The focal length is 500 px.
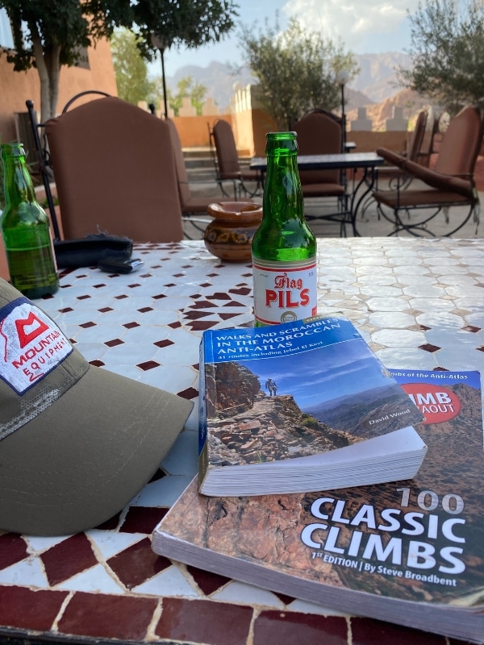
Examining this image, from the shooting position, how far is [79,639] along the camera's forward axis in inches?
13.5

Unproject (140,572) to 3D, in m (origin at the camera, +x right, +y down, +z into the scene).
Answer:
(-0.08, 0.20, 0.40)

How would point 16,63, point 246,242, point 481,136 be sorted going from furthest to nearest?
point 16,63
point 481,136
point 246,242

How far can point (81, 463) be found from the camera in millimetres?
441

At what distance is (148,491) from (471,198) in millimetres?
3875

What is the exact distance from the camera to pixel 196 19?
6.18 metres

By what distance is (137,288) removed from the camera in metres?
1.23

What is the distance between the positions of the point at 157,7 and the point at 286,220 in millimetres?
6282

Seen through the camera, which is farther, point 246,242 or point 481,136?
point 481,136

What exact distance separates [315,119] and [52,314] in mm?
4857

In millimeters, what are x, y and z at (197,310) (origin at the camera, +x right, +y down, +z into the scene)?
(-93, -26, 1053)

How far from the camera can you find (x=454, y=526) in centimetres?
39

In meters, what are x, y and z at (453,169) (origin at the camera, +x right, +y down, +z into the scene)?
(1.66, -1.20, 3.96)

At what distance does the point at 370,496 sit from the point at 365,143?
10.0 meters

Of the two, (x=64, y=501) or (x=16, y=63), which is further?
(x=16, y=63)

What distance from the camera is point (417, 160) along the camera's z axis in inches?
236

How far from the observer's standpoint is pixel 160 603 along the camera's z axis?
37 centimetres

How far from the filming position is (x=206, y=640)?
34 centimetres

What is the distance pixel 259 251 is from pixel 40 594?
18.4 inches

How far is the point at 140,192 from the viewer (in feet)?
6.90

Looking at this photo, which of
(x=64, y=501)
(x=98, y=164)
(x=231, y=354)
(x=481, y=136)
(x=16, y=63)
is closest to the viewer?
(x=64, y=501)

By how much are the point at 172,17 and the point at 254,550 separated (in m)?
6.81
